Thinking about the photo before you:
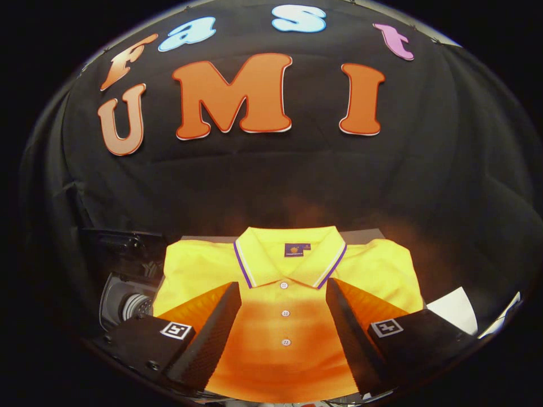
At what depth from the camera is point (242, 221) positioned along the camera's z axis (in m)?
0.750

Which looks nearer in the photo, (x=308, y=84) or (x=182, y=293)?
(x=182, y=293)

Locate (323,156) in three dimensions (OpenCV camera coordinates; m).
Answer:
(0.178, -0.189, 0.603)

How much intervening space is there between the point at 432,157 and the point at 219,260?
3.071ft

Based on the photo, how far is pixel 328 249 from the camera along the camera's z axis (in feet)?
0.840

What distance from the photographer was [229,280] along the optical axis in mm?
225

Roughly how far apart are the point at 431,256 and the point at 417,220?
1.116ft

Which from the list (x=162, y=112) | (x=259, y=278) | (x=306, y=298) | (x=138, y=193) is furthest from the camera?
(x=138, y=193)

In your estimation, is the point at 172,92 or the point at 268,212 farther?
the point at 268,212

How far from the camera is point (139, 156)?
58.0 cm

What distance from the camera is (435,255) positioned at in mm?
772

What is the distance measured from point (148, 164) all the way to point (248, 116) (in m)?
0.441

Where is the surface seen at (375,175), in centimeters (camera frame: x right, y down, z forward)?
(40.6, -13.1, 64.2)

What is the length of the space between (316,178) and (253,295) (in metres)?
0.537

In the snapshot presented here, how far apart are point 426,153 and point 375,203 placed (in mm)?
368

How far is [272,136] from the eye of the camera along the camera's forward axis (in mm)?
562

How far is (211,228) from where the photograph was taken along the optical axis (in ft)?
2.533

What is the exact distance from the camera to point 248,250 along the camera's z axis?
0.275 metres

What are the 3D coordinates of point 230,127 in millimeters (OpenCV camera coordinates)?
(-134, -279, 538)

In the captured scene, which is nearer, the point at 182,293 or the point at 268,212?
the point at 182,293

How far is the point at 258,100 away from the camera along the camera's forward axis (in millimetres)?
489

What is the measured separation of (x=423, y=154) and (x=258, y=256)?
2.699 feet

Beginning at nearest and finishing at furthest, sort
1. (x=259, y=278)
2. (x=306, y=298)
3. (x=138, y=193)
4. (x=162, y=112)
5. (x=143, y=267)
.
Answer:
(x=306, y=298), (x=259, y=278), (x=143, y=267), (x=162, y=112), (x=138, y=193)
